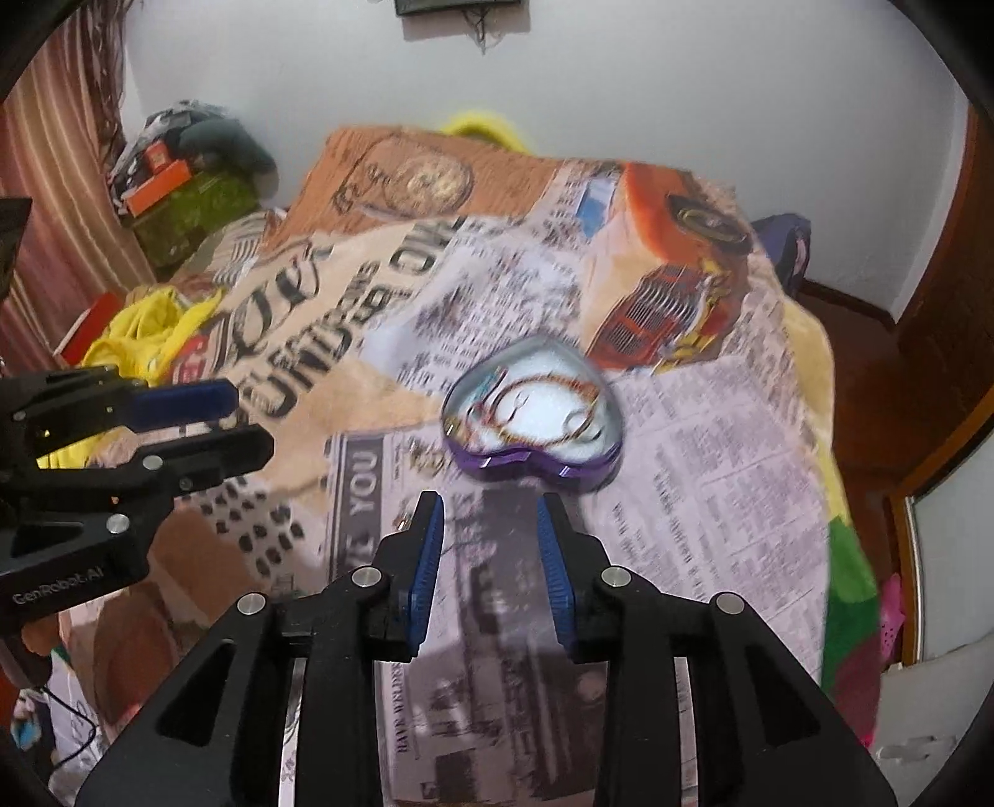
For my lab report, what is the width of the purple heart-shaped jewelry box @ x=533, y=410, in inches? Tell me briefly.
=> That'd be about 3.9 in.
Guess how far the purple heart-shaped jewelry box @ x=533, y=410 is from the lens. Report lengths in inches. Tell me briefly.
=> 8.7 in or so.
